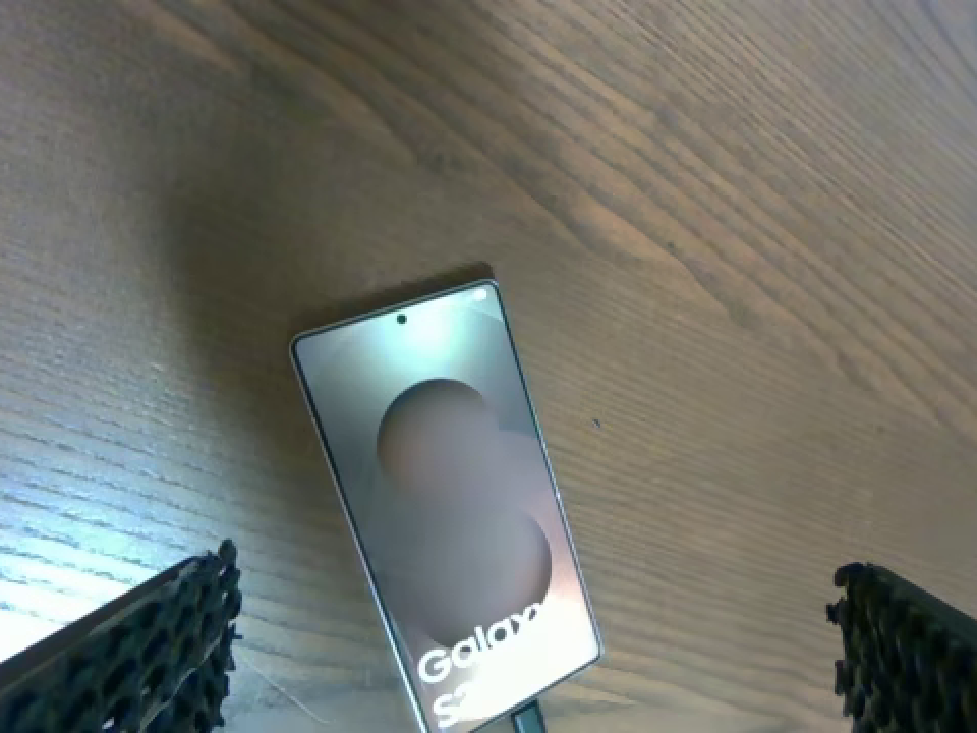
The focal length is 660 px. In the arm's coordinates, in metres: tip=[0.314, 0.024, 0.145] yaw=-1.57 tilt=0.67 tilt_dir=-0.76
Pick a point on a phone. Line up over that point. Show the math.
Phone: pixel (410, 369)
Where the gripper would land: (339, 469)
Error right in the picture ≈ 0.023 m
Error up in the picture ≈ 0.034 m
Picture right, in the arm's axes = (cos(yaw), sin(yaw)) = (cos(-1.57), sin(-1.57)) = (0.001, -1.000)
Picture up, in the arm's axes = (-sin(yaw), cos(yaw)) = (1.000, 0.001)
Move = error right × picture right + error up × picture up = 0.023 × (0.001, -1.000) + 0.034 × (1.000, 0.001) = (0.034, -0.023) m
New position = tip + move = (0.314, 0.024) + (0.034, -0.023) = (0.348, 0.001) m
Length of the move = √(0.034² + (-0.023)²) = 0.041 m
Lined up to begin with (within 0.02 m)? 0.041 ≥ 0.02, so no
